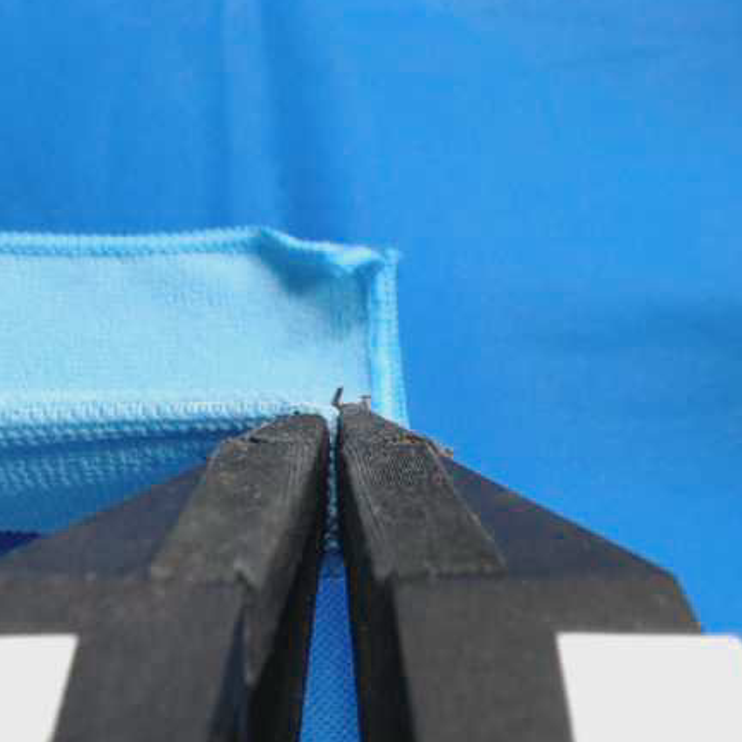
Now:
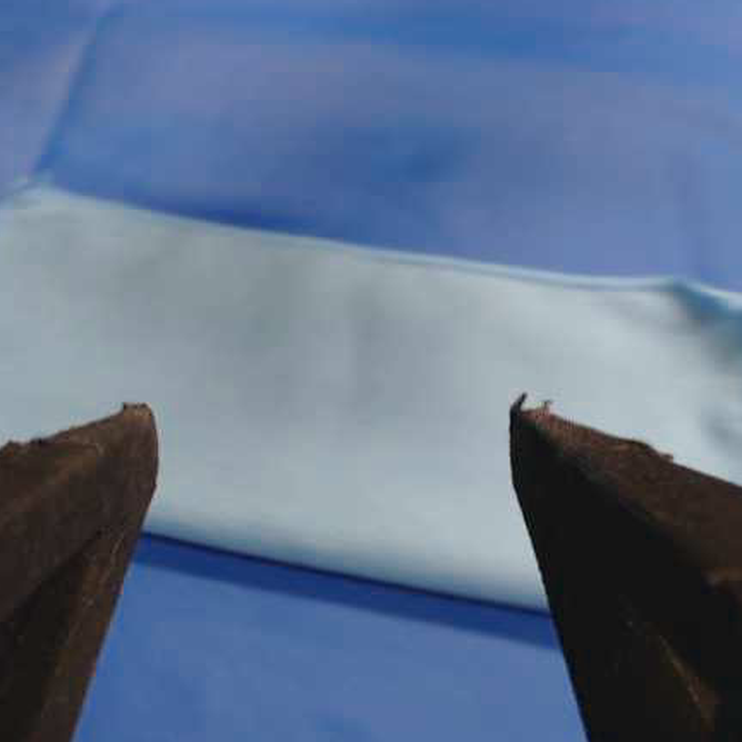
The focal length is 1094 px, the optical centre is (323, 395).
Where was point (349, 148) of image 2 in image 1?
out of view
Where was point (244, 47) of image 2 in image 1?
out of view
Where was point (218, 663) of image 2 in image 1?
out of view
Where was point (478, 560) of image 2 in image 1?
out of view
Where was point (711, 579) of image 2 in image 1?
on the gripper
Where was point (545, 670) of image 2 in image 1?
out of view
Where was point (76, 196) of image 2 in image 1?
out of view
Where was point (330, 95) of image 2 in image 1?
out of view
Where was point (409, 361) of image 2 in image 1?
out of view
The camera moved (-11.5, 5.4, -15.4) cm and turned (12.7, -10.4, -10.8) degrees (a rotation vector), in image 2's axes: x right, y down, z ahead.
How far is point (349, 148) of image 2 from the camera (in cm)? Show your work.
Match in image 1: out of view, so can't triangulate
Depth: about 48.3 cm
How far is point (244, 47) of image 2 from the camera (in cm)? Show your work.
Match in image 1: out of view, so can't triangulate
Depth: about 53.4 cm
